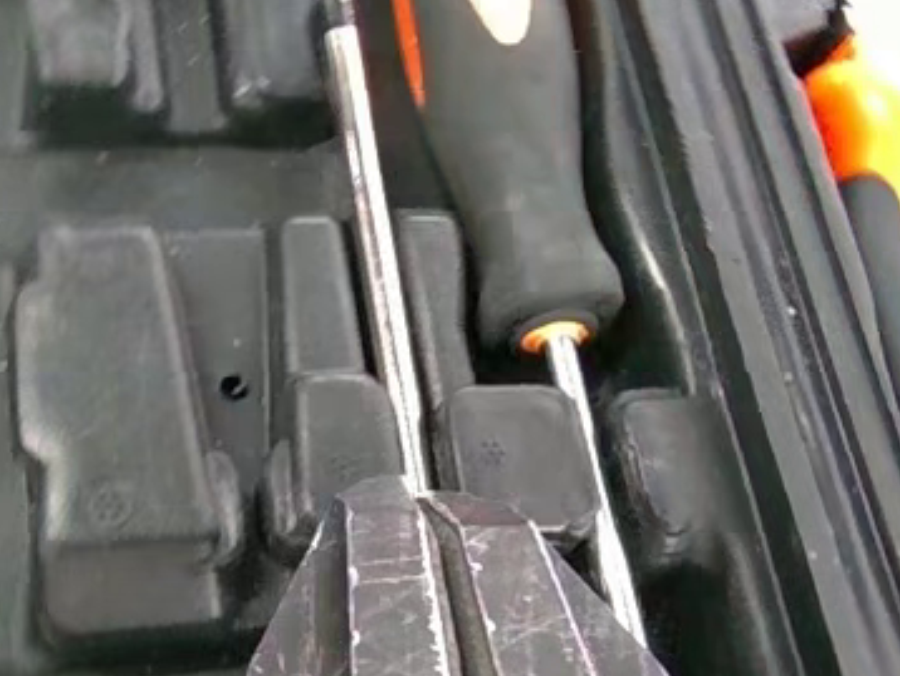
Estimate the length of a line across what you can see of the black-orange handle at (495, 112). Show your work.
True size ≈ 2.2 cm
Endpoints: (423, 127), (578, 95)
Size in the image = sqrt((578 - 423)^2 + (127 - 95)^2) = 158 px
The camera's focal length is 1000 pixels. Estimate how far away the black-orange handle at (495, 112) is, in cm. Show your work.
Distance = focal length * true size / size in the image = 1000 * 2.2 / 158 = 13.9 cm
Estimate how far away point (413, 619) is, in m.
0.07
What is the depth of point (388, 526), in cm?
8.3
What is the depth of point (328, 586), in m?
0.08
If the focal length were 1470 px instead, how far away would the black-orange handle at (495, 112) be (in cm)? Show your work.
Distance = focal length * true size / size in the image = 1470 * 2.2 / 158 = 20.5 cm
